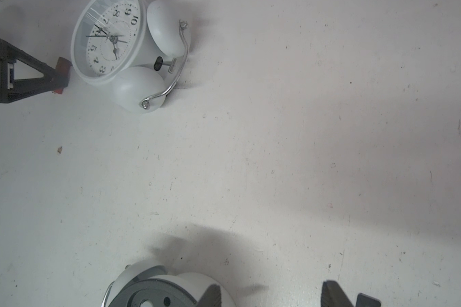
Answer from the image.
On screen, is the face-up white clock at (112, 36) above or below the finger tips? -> above
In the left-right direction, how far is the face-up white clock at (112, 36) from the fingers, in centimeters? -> 15.4cm to the left
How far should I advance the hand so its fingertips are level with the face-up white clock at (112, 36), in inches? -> 8.2in
